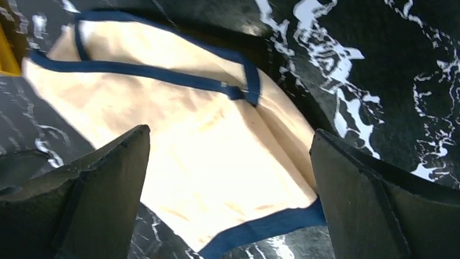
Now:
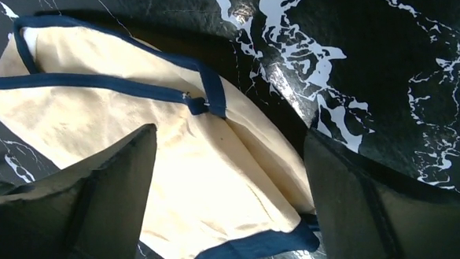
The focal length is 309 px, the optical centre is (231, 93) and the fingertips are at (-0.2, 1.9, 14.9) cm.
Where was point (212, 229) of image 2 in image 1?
[232, 210]
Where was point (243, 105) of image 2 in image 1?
[275, 93]
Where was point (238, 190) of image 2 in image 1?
[264, 168]
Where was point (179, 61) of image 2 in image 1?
[224, 53]
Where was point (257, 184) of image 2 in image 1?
[281, 164]
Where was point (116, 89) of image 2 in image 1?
[159, 78]
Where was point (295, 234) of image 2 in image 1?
[311, 209]
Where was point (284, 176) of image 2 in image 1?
[304, 160]
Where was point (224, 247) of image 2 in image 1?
[241, 227]
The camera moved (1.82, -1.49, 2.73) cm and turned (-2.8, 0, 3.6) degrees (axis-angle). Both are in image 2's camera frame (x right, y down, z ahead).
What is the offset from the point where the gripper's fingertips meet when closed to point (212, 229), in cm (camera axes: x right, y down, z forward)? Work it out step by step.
Match in image 1: (232, 210)
Lens distortion: small
Corrected for the turn = (232, 210) rotated by (2.8, 0, -3.6) degrees = (239, 193)
Disparity in y = 193 - 229 = -36 px
Pixels from centre = 193 - 93 = 100 px
Depth = (focal length * move down - pixels from centre * move ahead) / disparity = (309 * (-1.49) - 100 * 2.73) / (-36) = (-460.41 - 273) / (-36) = -733.41 / (-36) = 20.4 cm
Right of the camera = (x - centre x) * depth / focal length = (212 - 231) * 20.4 / 309 = -1.3 cm
Down from the camera = (y - centre y) * depth / focal length = (229 - 93) * 20.4 / 309 = 9.0 cm
Offset = (right, down, depth) - fingertips = (-1.3, 9.0, 20.4) - (-0.2, 1.9, 14.9) = (-1.1, 7.1, 5.5) cm
Between the fingers? no
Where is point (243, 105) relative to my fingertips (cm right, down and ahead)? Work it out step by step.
Match in image 1: (275, 93)
Lens distortion: small
Corrected for the turn = (275, 93) rotated by (2.8, 0, -3.6) degrees = (275, 75)
Disparity in x = 275 - 243 = 32 px
Pixels from centre = 275 - 231 = 44 px
Depth = (focal length * move right - pixels from centre * move ahead) / disparity = (309 * 1.82 - 44 * 2.73) / 32 = (562.38 - 120.12) / 32 = 442.26 / 32 = 13.8 cm
Right of the camera = (x - centre x) * depth / focal length = (243 - 231) * 13.8 / 309 = 0.5 cm
Down from the camera = (y - centre y) * depth / focal length = (105 - 93) * 13.8 / 309 = 0.5 cm
Offset = (right, down, depth) - fingertips = (0.5, 0.5, 13.8) - (-0.2, 1.9, 14.9) = (0.7, -1.4, -1.1) cm
Between the fingers? maybe
